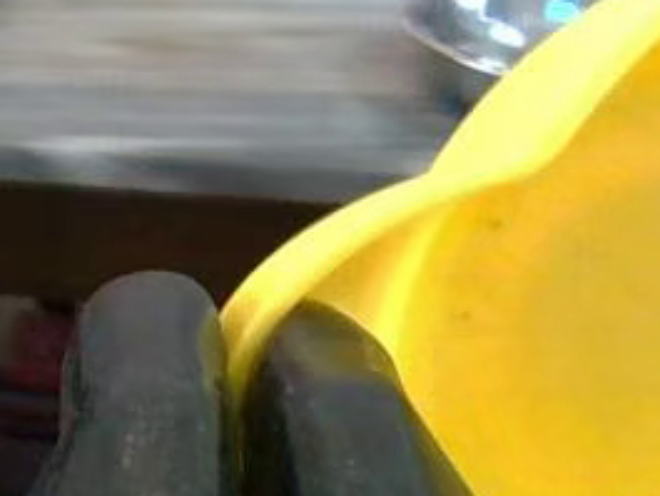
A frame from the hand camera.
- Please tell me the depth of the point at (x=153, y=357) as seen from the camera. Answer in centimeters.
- 7.7 centimeters.
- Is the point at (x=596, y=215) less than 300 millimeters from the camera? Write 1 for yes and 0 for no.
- 1
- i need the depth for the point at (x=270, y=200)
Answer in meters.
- 0.399 meters.
